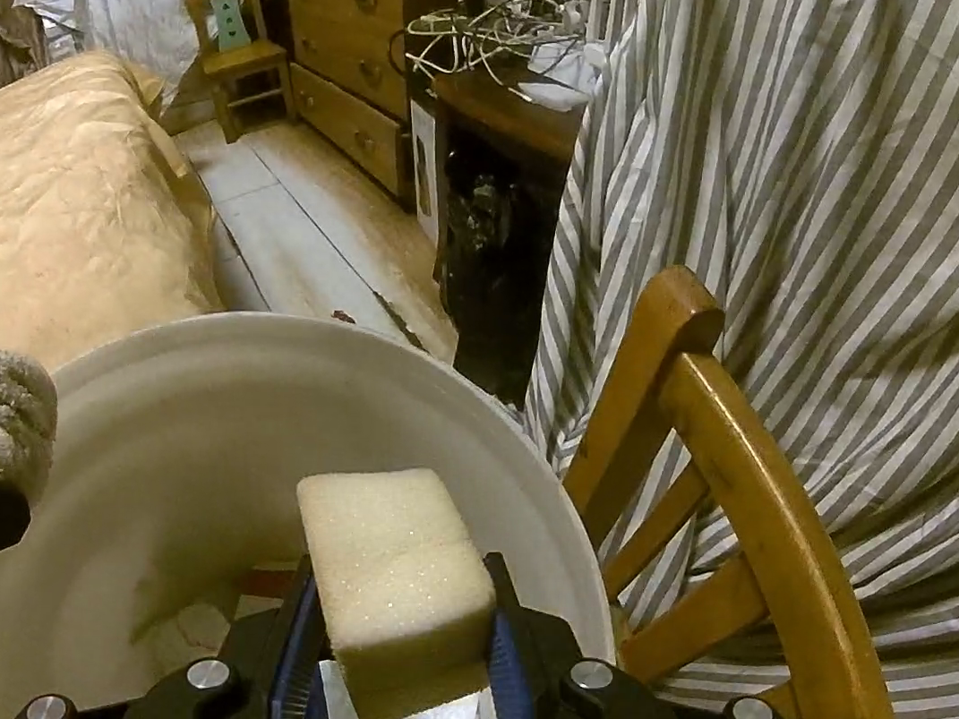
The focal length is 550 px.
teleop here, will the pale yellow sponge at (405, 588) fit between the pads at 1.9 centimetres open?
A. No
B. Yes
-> A. No
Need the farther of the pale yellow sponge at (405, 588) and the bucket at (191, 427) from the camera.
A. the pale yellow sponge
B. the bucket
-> B. the bucket
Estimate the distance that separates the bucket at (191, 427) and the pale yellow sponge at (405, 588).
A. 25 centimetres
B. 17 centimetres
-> B. 17 centimetres
